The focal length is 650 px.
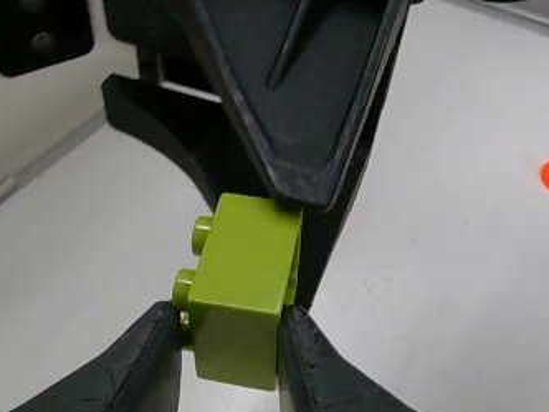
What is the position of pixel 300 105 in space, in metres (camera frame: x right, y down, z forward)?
(0.006, -0.024, 0.157)

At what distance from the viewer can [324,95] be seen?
0.523 feet

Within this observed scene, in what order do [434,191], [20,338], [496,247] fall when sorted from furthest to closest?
[434,191] → [496,247] → [20,338]

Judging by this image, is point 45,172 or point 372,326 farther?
point 45,172

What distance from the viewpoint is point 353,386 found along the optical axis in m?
0.093

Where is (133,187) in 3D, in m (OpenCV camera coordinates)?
(-0.120, -0.015, 0.546)

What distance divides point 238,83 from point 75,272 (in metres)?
0.365

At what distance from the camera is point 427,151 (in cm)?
57.1

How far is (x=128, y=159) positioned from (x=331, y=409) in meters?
0.507

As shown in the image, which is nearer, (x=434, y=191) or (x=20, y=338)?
(x=20, y=338)

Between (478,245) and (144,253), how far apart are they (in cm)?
25.8

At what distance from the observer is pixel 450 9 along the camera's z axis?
723 mm

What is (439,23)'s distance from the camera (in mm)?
704

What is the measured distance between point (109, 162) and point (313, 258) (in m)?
0.408

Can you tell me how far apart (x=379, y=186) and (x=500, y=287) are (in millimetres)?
128

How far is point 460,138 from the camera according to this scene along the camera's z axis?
0.583 meters

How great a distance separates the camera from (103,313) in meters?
0.461

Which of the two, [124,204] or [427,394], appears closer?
[427,394]

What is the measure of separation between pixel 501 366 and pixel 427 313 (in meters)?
0.061

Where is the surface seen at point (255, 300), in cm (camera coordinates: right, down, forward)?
(-0.4, 1.9, 12.8)

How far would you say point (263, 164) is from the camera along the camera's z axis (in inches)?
5.81

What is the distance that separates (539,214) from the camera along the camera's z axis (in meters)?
0.523

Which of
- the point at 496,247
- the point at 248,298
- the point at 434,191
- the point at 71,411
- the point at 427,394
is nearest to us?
the point at 71,411
